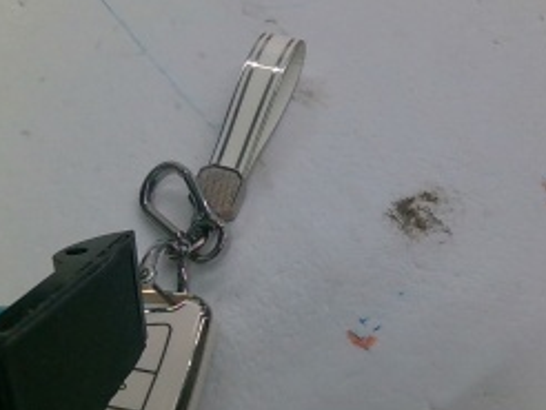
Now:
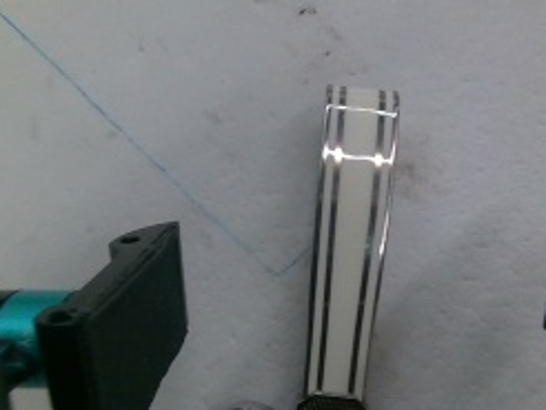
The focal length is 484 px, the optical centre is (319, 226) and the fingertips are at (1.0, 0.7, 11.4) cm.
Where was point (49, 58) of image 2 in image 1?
[119, 19]
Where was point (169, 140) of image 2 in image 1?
[172, 61]
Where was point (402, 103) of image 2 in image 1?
[305, 49]
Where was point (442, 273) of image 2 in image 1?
[316, 143]
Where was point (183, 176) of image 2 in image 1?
[174, 76]
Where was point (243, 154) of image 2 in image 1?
[213, 72]
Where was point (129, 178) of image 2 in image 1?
[143, 73]
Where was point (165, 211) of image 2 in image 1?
[157, 90]
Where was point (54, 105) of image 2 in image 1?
[113, 37]
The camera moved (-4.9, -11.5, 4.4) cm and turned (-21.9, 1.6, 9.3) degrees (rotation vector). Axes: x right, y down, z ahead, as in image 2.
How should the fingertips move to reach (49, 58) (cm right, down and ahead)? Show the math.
Same point in image 1: (119, 19)
Lens distortion: small
With the camera's turn undone = (119, 19) rotated by (21.9, -1.6, -9.3) degrees = (-15, -210)
Disparity in y = -210 − 58 = -268 px
Pixels from centre = -210 − 226 = -436 px
Depth = (focal length × move down − pixels from centre × move ahead) / disparity = (484 × (-11.5) − (-436) × 4.4) / (-268) = (-5566 − (-1918.4)) / (-268) = -3647.6 / (-268) = 13.6 cm
Right of the camera = (x − centre x) × depth / focal length = (49 − 319) × 13.6 / 484 = -7.6 cm
Down from the camera = (y − centre y) × depth / focal length = (58 − 226) × 13.6 / 484 = -4.7 cm
From the fingertips = (right, down, depth) − fingertips = (-7.6, -4.7, 13.6) − (1.0, 0.7, 11.4) = (-8.6, -5.4, 2.2) cm
If I closed now, would that point be between the fingertips? no
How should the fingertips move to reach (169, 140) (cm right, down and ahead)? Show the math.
Same point in image 1: (172, 61)
Lens distortion: small
With the camera's turn undone = (172, 61) rotated by (21.9, -1.6, -9.3) degrees = (72, -155)
Disparity in y = -155 − 140 = -295 px
Pixels from centre = -155 − 226 = -381 px
Depth = (focal length × move down − pixels from centre × move ahead) / disparity = (484 × (-11.5) − (-381) × 4.4) / (-295) = (-5566 − (-1676.4)) / (-295) = -3889.6 / (-295) = 13.2 cm
Right of the camera = (x − centre x) × depth / focal length = (169 − 319) × 13.2 / 484 = -4.1 cm
Down from the camera = (y − centre y) × depth / focal length = (140 − 226) × 13.2 / 484 = -2.3 cm
From the fingertips = (right, down, depth) − fingertips = (-4.1, -2.3, 13.2) − (1.0, 0.7, 11.4) = (-5.1, -3.0, 1.8) cm
If I closed now, would that point be between the fingertips? no
